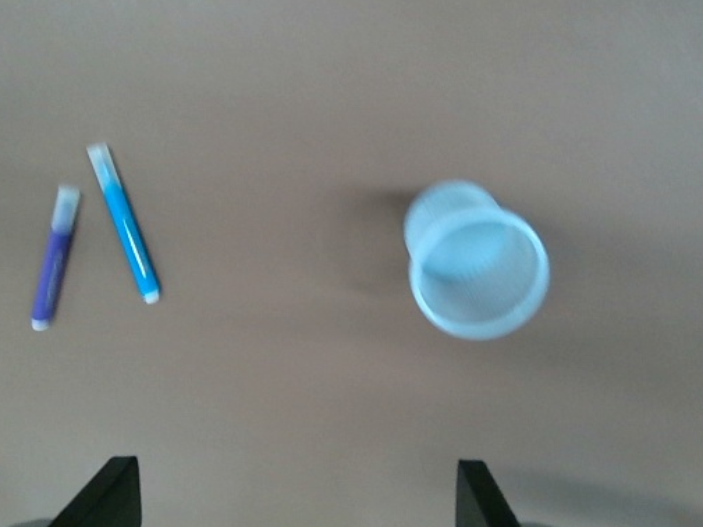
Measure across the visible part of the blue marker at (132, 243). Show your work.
Real size: about 13.8 cm
Edge pixels: (95, 145), (155, 303)
Size in the image = sqrt((155 - 95)^2 + (303 - 145)^2) = 169 px
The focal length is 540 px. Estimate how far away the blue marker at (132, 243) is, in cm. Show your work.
Depth = focal length * real size / size in the image = 540 * 13.8 / 169 = 44.1 cm
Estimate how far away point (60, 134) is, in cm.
42.3
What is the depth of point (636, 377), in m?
0.497
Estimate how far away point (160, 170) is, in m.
0.433
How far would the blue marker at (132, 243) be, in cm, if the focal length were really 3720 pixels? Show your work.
Depth = focal length * real size / size in the image = 3720 * 13.8 / 169 = 303.8 cm
